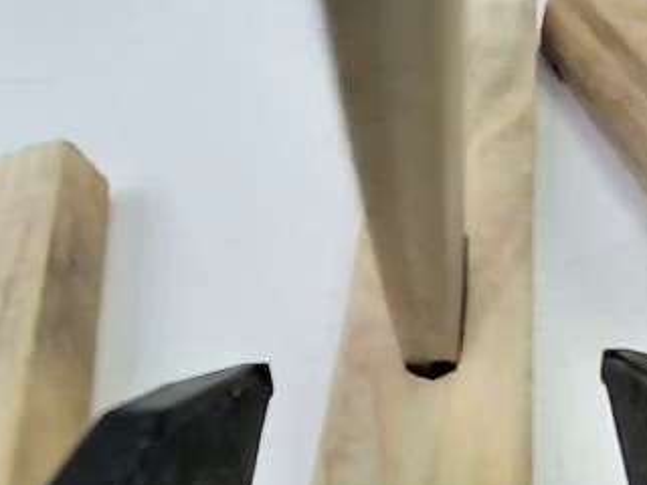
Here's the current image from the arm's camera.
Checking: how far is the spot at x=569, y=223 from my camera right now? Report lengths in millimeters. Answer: Approximately 158 mm
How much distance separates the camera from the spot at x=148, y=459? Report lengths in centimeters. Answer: Approximately 6.2 cm
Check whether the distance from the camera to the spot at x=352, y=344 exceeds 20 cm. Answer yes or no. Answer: No
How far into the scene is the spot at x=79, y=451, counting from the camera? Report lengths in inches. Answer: Approximately 2.5 in
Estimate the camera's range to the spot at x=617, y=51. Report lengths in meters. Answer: Approximately 0.162 m
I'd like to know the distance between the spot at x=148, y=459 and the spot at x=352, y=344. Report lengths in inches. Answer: Approximately 2.5 in
